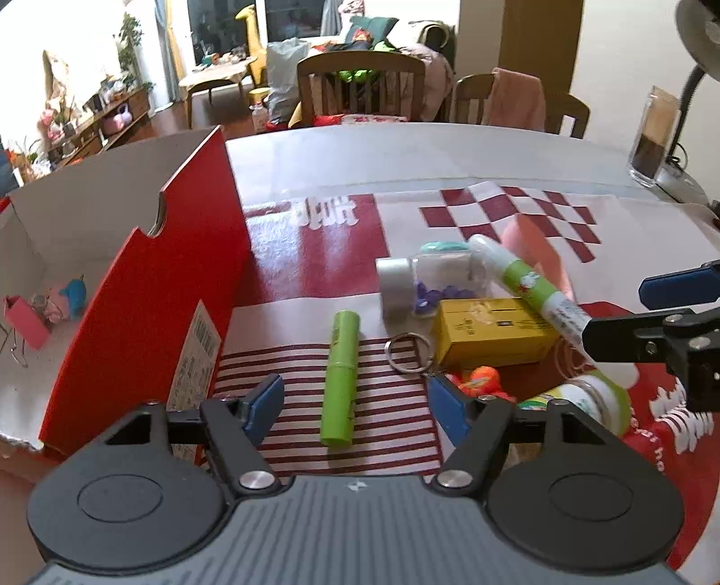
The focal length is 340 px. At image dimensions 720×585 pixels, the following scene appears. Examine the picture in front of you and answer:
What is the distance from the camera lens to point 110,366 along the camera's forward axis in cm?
9.4

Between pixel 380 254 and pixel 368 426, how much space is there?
137mm

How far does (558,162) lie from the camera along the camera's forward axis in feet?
1.30

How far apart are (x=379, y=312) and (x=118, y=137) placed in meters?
3.60

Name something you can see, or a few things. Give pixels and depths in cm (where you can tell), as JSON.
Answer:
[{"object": "key ring", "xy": [407, 353]}, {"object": "tall glass jar", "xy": [655, 135]}, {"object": "orange toy", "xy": [482, 378], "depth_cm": 15.4}, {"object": "open red cardboard box", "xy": [149, 288], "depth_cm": 12.3}, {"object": "blue toy", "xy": [74, 295], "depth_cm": 20.9}, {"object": "silver cap", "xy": [394, 287], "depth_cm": 19.5}]

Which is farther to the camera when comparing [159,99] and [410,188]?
[159,99]

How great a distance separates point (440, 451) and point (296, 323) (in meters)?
0.12

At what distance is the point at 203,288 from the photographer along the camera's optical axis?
0.18 metres

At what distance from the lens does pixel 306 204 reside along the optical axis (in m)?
0.31

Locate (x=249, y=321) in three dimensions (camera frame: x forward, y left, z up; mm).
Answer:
(218, 72, -14)

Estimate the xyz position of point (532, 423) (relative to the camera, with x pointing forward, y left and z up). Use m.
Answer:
(0.086, -0.053, -0.037)

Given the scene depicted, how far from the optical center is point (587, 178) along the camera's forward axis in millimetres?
371

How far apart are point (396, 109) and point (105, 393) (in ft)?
5.66

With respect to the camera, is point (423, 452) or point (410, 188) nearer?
point (423, 452)

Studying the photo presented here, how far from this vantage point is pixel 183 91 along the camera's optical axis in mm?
2425

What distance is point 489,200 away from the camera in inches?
11.86

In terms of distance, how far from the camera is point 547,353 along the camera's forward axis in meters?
0.18

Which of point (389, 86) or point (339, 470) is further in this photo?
point (389, 86)
